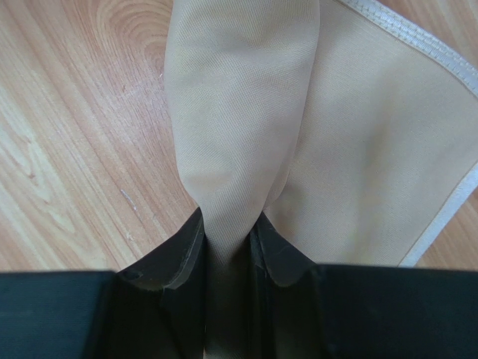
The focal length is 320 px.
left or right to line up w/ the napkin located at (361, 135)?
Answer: Looks like right.
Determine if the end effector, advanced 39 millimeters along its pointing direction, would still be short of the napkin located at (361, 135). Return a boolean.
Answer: false
